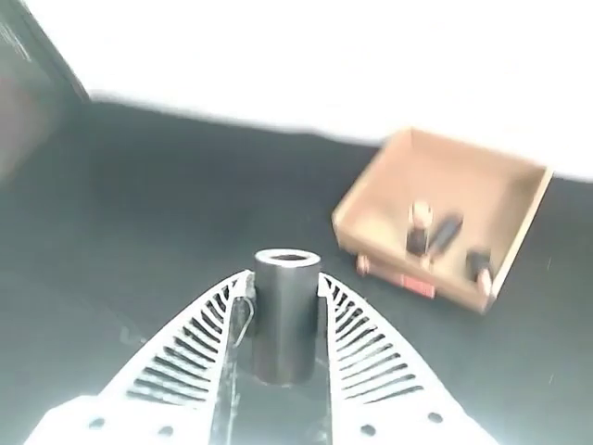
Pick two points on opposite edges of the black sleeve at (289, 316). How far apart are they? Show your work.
Actual size ≈ 1.9 cm
Opposite edges: (255, 316), (317, 317)
Size in the image = √((317 − 255)² + (317 − 316)²) = 62 px
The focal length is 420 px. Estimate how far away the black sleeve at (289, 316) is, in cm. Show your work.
Depth = focal length × actual size / size in the image = 420 × 1.9 / 62 = 12.9 cm
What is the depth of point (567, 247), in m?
0.41
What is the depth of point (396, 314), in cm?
39.7
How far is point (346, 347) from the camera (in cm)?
10.2
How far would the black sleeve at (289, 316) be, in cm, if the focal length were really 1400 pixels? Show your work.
Depth = focal length × actual size / size in the image = 1400 × 1.9 / 62 = 42.9 cm
